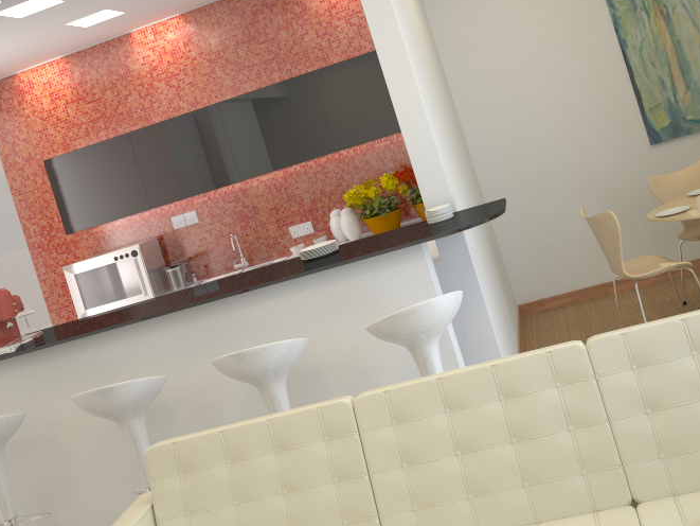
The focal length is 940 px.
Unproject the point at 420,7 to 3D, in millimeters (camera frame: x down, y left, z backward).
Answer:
(-1900, -534, -6887)

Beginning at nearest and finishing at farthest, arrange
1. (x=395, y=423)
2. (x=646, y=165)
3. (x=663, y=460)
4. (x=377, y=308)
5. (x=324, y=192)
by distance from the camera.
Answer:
(x=663, y=460), (x=395, y=423), (x=377, y=308), (x=646, y=165), (x=324, y=192)

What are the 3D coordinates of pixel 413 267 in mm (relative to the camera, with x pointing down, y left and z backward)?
(19, -302, -4537)

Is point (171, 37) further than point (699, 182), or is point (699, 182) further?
point (171, 37)

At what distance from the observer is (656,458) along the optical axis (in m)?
2.98

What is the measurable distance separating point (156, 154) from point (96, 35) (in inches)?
43.6

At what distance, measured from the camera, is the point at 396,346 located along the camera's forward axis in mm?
4623

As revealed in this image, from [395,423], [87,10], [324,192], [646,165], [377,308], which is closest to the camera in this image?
[395,423]

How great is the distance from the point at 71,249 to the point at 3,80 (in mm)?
1619

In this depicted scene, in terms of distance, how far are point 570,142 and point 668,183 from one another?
999mm

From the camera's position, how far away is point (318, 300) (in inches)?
183

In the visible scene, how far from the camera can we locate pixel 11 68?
7.76m

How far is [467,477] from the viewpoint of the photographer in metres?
3.10

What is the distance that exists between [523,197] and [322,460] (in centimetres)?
464

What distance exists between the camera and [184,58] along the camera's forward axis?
25.3 feet

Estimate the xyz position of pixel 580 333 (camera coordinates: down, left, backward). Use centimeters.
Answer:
(48, -159, -668)

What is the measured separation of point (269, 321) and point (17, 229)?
237cm

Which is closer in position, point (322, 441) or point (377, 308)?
point (322, 441)

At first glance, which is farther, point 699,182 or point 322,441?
point 699,182

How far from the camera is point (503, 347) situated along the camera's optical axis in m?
5.42

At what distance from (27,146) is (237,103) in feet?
6.96

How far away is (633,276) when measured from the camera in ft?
18.8

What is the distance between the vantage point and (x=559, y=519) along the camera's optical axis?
3023 millimetres
